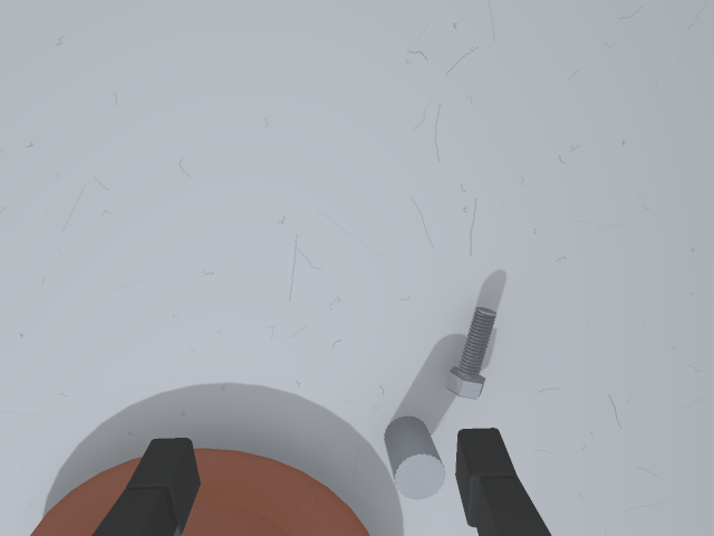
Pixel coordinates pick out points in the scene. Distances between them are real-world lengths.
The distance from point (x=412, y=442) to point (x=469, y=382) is 3.7 cm.
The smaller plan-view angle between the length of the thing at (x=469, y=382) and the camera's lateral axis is 77°.
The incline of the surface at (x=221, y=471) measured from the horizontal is 19°.
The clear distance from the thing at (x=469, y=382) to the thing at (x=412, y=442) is 2.2 cm.
